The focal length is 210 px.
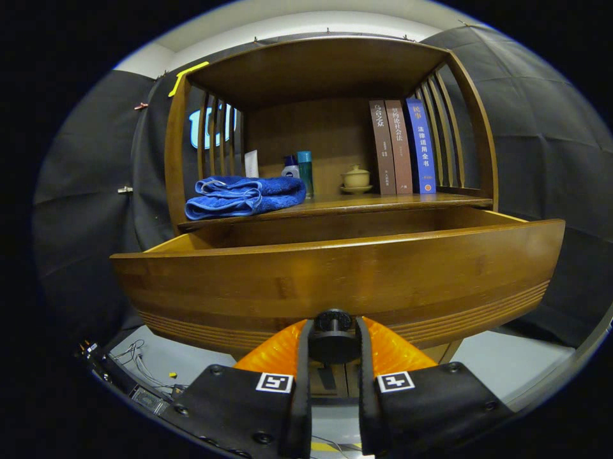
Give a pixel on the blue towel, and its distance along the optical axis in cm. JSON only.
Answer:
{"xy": [242, 196], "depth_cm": 30.8}

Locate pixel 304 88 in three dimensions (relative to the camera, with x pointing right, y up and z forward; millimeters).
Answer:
(-26, 457, 460)

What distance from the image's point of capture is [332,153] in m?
0.581

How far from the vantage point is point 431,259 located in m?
0.130

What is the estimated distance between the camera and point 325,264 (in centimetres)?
14.1

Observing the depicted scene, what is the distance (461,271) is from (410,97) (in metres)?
0.625

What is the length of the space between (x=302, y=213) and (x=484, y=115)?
1.200 ft

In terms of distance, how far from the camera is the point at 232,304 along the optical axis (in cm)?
15.9

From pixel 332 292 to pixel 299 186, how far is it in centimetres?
31.0

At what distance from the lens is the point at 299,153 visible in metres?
0.513

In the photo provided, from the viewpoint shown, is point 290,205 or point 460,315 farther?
point 290,205

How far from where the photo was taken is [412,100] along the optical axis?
13.76 inches

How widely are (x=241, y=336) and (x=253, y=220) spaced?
188mm

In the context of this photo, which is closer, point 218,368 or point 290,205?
point 218,368

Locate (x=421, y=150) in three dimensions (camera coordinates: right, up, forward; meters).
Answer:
(0.245, 0.205, 0.380)

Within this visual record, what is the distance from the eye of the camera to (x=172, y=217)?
313mm

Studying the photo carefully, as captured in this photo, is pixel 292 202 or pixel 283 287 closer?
pixel 283 287

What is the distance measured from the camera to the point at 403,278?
0.136 m
